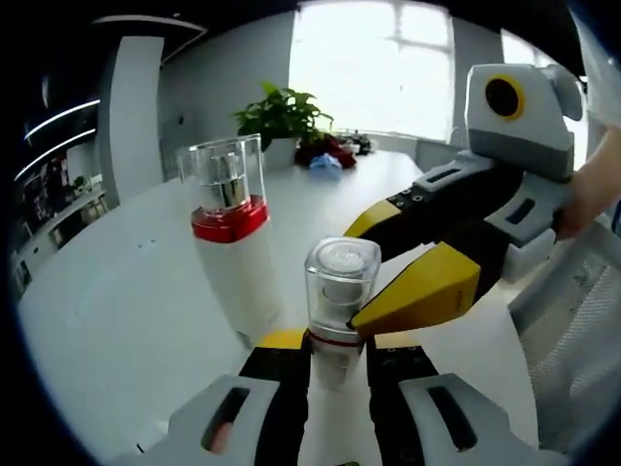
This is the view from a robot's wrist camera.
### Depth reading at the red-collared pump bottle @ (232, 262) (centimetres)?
10.0 cm

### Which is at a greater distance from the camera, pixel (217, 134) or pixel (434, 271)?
Pixel (217, 134)

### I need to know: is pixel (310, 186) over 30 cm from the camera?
Yes

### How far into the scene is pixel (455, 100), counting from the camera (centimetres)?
135.2 cm

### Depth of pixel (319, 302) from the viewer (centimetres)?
7.8 cm

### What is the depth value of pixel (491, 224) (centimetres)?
5.9 cm

